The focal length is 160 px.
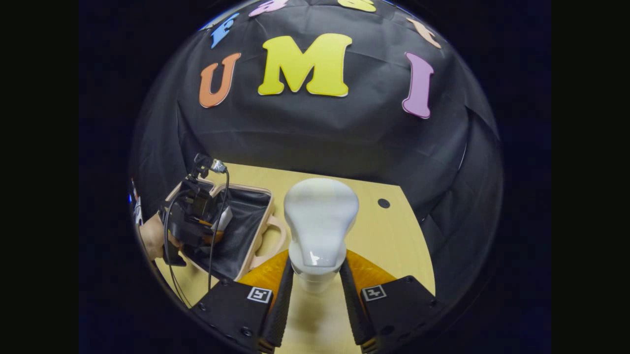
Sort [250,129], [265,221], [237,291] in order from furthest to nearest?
[250,129], [265,221], [237,291]

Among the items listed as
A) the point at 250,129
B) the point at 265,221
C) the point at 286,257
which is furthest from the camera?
the point at 250,129

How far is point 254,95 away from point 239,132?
0.218 metres

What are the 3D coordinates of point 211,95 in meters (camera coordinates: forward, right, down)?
(0.570, -0.523, -0.567)

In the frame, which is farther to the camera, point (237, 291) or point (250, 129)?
point (250, 129)

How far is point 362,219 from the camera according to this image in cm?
51.2

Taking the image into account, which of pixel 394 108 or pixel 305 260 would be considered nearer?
pixel 305 260

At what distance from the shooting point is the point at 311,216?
0.305ft

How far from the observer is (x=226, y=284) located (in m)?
0.070

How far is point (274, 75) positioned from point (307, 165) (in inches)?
19.40

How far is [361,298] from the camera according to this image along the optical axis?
0.069 meters

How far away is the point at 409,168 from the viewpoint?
2.185 feet

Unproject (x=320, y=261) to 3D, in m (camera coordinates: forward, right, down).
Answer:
(0.084, 0.005, 0.045)

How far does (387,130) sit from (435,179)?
0.426m

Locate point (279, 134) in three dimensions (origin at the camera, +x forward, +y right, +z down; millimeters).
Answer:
(656, -141, -285)

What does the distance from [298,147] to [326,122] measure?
17.7cm

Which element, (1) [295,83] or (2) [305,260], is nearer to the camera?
(2) [305,260]

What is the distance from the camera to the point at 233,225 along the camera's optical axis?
1.348 ft

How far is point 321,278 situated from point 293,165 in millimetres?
683

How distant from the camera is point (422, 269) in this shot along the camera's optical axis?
341 millimetres

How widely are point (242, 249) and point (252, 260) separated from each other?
1.69 inches

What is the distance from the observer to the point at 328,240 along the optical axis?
87 mm

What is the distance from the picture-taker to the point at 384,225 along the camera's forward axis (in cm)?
48.9
